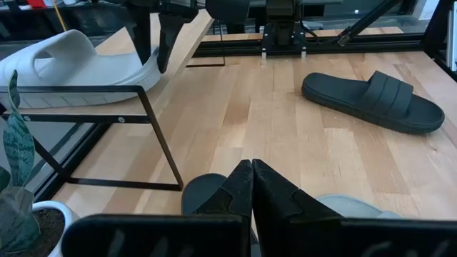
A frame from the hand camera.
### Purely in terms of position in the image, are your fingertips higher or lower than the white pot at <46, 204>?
In the image, the fingertips appear higher than the white pot at <46, 204>.

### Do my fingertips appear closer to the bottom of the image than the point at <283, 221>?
No.

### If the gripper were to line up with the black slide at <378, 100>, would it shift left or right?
Going by the photo, right.

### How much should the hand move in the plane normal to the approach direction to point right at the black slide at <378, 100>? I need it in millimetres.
Go 239 mm right and 28 mm down.

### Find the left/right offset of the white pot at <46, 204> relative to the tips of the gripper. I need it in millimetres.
Something like 225 mm left.

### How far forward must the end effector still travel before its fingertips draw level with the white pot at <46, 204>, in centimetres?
Looks like 12.3 cm.

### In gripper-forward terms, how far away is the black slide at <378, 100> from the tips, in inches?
I'd say 11.2 in.

